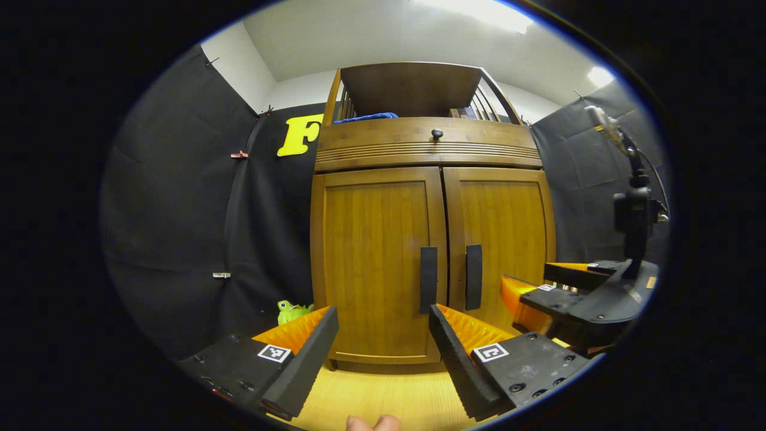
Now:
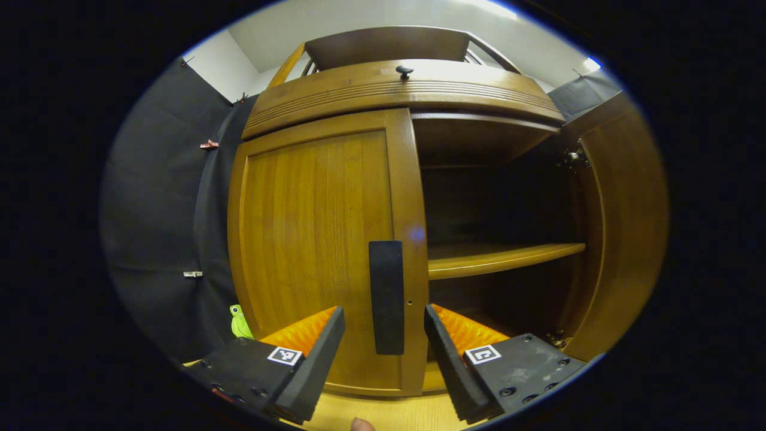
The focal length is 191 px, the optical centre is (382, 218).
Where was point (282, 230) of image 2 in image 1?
[359, 241]
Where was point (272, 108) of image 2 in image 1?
[338, 149]
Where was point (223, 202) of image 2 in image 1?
[255, 211]
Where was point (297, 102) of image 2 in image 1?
[360, 149]
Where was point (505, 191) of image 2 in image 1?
hidden
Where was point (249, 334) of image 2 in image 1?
hidden
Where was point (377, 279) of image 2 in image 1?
[424, 268]
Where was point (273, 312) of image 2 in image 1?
[345, 303]
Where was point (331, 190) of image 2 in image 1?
[393, 218]
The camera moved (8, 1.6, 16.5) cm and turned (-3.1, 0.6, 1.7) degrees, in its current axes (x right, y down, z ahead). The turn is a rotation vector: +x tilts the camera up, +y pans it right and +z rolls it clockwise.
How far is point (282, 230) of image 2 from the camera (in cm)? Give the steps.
Match in image 1: (359, 241)
Lens distortion: too large to triangulate
Depth ≈ 22.3 cm
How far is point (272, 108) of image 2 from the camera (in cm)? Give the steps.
Match in image 1: (338, 149)
Lens distortion: too large to triangulate
Depth ≈ 24.3 cm
